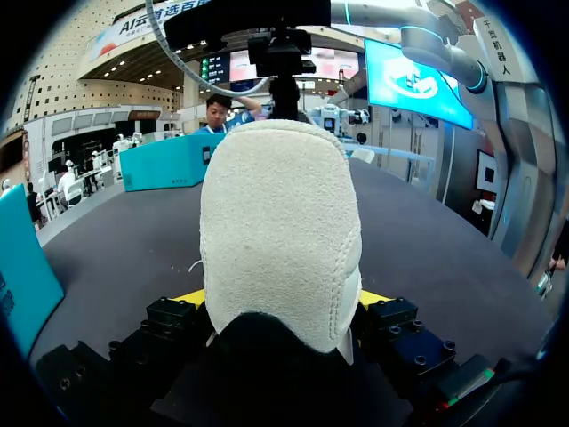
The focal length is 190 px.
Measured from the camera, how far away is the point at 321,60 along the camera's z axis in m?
4.043

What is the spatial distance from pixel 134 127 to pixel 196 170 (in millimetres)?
6632

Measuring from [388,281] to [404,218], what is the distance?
0.176m

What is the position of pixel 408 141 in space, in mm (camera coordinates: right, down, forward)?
(2612, -1581, 3038)

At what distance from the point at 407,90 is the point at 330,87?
4810mm

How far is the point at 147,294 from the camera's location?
13.0 centimetres

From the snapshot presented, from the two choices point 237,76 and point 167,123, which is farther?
point 167,123

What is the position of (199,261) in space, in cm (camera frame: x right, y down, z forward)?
(-8.8, 4.7, 18.2)

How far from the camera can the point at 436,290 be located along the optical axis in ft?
0.420

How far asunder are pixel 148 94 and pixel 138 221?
7.516 metres

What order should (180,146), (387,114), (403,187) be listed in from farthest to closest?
(387,114) → (403,187) → (180,146)

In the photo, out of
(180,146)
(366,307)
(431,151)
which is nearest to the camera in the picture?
(366,307)

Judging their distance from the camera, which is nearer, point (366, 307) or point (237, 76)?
point (366, 307)

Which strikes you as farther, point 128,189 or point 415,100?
point 415,100

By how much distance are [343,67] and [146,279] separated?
638.9 centimetres

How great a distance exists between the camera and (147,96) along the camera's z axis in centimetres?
431.1

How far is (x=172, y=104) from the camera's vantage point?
535.8 cm

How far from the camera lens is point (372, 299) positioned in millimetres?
79

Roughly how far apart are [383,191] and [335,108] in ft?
8.840

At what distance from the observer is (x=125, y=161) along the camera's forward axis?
42.3 cm

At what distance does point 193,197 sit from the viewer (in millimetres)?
376

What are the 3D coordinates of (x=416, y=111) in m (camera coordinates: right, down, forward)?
(1.081, -0.859, 1.050)

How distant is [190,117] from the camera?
505.2 cm
